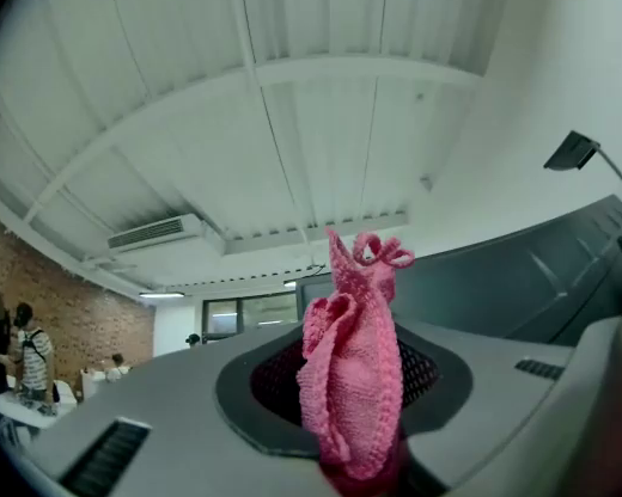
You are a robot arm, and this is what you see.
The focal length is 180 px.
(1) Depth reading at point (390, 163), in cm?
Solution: about 136.5 centimetres
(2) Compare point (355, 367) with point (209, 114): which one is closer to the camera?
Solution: point (355, 367)
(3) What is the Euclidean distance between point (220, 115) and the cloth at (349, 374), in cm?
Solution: about 134.7 centimetres
